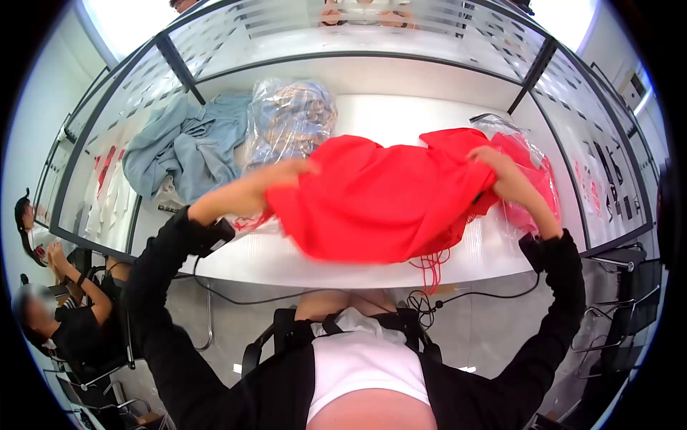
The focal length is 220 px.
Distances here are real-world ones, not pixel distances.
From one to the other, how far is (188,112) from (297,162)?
38.7cm

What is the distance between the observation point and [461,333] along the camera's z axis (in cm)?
95.2

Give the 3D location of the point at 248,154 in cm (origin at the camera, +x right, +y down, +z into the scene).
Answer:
(-19.7, -12.8, 44.7)

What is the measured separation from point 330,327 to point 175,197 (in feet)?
1.51

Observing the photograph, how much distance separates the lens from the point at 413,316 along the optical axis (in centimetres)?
58.8

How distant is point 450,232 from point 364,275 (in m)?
0.18

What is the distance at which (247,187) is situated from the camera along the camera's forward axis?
0.25 meters

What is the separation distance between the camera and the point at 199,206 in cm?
24.1

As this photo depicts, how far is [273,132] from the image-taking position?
0.45 m

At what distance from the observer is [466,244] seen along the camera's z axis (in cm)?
42.1

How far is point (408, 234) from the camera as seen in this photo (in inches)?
12.23

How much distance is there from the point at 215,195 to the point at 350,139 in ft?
0.99

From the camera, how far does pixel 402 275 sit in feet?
1.33

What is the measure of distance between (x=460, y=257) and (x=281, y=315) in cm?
53.2

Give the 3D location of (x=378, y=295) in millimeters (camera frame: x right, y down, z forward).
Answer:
(113, 232, 587)

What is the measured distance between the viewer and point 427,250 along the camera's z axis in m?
0.39

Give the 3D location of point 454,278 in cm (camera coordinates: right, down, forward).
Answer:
(24.2, 13.7, 39.9)
